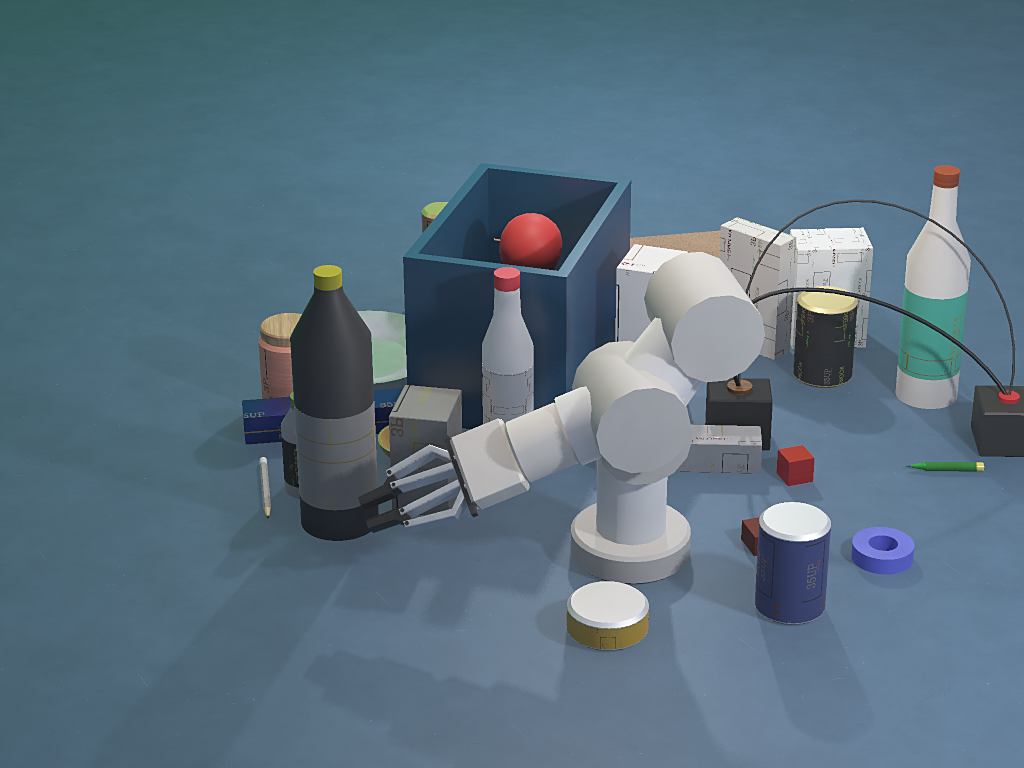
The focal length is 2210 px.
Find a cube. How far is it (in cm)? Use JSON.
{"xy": [795, 465], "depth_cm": 255.2}
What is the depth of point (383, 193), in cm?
332.8
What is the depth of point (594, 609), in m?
2.279
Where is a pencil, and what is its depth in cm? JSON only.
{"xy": [265, 486], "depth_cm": 255.4}
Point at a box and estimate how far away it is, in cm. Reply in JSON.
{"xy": [767, 278], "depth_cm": 279.8}
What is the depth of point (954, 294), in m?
2.654
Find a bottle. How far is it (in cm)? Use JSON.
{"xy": [507, 354], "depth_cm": 255.4}
